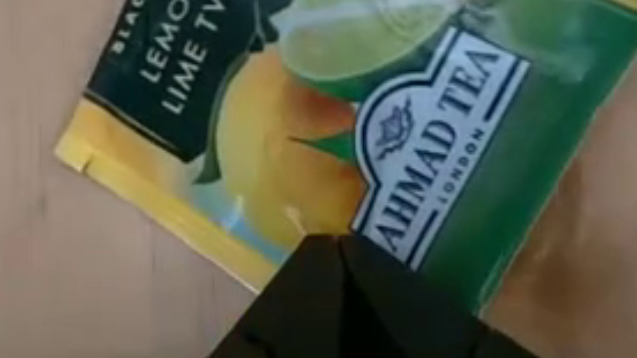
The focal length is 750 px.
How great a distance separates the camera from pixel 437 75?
0.097 metres

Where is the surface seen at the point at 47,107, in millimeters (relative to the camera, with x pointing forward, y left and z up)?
(115, 43, 11)

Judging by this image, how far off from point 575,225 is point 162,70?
6.1 centimetres

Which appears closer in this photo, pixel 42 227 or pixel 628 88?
pixel 628 88

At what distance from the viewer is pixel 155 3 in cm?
11.1

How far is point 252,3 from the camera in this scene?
0.106 metres

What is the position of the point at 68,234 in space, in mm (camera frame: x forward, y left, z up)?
(113, 38, -8)

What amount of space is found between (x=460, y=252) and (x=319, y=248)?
0.059 ft

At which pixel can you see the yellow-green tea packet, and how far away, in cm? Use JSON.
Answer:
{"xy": [368, 65], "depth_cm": 10.0}

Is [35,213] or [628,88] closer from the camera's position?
[628,88]

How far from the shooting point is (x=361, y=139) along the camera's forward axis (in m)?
0.100

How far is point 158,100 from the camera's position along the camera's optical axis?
0.110m

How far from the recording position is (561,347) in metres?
0.094

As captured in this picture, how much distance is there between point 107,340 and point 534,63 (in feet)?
0.236

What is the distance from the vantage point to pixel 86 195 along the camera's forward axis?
11.2cm

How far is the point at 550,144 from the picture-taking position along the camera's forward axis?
0.306 ft
